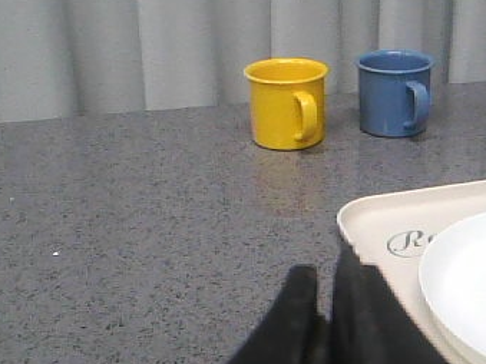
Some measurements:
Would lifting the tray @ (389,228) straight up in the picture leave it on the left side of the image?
No.
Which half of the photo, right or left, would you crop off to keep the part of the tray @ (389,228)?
Left.
